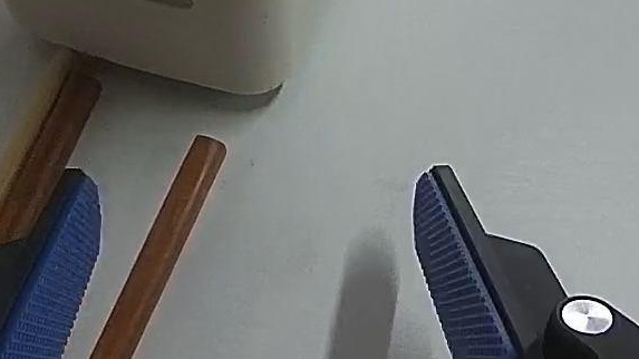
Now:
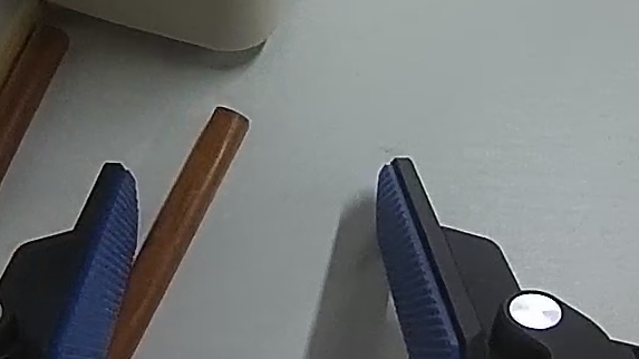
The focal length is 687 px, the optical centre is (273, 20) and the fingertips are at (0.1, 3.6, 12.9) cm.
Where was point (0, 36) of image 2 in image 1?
[36, 84]
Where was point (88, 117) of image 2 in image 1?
[120, 157]
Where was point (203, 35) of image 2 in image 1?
[224, 80]
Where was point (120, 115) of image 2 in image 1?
[151, 154]
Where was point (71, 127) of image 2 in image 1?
[105, 167]
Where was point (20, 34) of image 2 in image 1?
[55, 82]
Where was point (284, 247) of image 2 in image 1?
[304, 269]
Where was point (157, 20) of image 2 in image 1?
[182, 68]
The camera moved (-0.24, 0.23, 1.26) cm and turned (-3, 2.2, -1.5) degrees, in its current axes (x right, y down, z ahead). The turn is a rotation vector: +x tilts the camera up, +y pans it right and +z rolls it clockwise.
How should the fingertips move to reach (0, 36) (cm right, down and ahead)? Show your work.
Match in image 1: (36, 84)
Lens distortion: too large to triangulate
Estimated depth ≈ 15.1 cm
Right of the camera ≈ -6.4 cm
Down from the camera ≈ 0.4 cm
From the fingertips = (right, down, depth) - fingertips = (-6.4, 0.4, 15.1) - (0.1, 3.6, 12.9) = (-6.5, -3.2, 2.2) cm
Would the fingertips close on that exact spot? no
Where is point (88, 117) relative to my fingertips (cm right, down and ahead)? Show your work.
Match in image 1: (120, 157)
Lens distortion: small
With the camera's turn undone = (120, 157) rotated by (3, -2.2, 1.5) degrees = (90, 117)
Shift in x = 90 - 88 = 2 px, too small to triangulate
Estimated depth ≈ 13.9 cm
Right of the camera ≈ -3.9 cm
Down from the camera ≈ 2.0 cm
From the fingertips = (right, down, depth) - fingertips = (-3.9, 2.0, 13.9) - (0.1, 3.6, 12.9) = (-4.0, -1.6, 1.0) cm
Would the fingertips close on that exact spot? maybe
